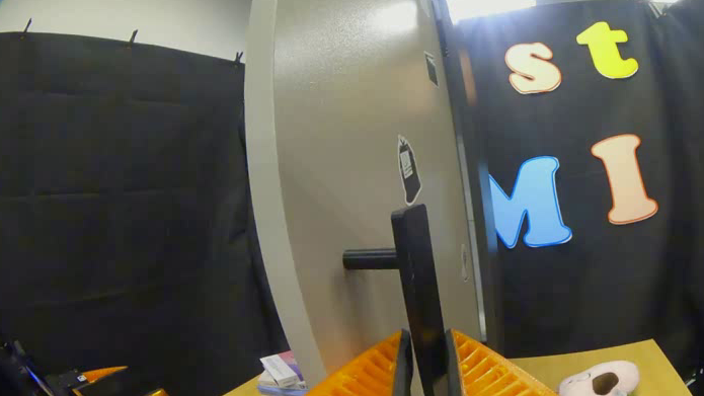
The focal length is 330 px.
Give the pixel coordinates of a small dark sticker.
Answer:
[407,168]

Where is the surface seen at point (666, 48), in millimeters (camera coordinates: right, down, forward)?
(897, -519, 514)

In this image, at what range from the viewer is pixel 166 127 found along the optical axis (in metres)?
1.040

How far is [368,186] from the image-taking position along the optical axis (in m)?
0.173

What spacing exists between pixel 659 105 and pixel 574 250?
560 mm

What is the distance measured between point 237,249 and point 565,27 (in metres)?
1.442

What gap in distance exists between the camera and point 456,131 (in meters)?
0.388

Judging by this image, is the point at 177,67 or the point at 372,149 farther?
the point at 177,67

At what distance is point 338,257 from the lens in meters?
0.140

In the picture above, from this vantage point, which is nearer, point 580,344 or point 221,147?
point 580,344

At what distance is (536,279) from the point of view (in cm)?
78.5

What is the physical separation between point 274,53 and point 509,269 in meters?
0.910

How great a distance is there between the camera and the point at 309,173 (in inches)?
5.23

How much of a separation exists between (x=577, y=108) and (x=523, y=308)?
0.692 m

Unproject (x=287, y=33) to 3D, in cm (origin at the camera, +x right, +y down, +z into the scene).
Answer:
(-3.2, -8.0, 12.4)

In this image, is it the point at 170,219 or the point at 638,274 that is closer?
the point at 638,274

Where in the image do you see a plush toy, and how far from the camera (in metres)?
(601, 385), 0.373 metres

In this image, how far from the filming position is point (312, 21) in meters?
0.140

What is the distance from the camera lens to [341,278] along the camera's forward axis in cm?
14.0

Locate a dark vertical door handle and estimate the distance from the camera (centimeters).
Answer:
(415, 291), 11.8 centimeters
